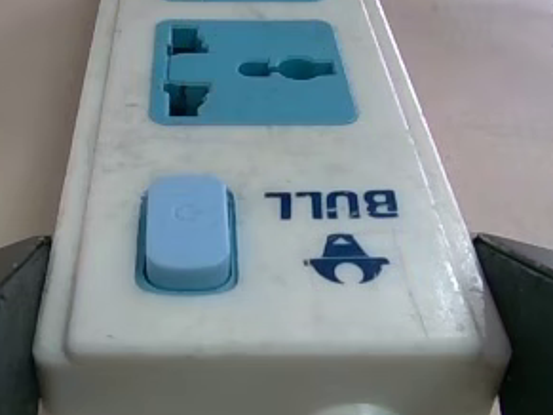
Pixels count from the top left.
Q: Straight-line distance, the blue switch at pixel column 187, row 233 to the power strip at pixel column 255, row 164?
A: 0.021m.
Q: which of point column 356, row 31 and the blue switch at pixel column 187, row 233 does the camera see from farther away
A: Point column 356, row 31.
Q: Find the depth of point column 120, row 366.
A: 0.086m.
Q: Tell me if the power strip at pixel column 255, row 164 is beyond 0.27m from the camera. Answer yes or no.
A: No.
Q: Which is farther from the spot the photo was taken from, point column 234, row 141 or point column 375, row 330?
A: Point column 234, row 141.
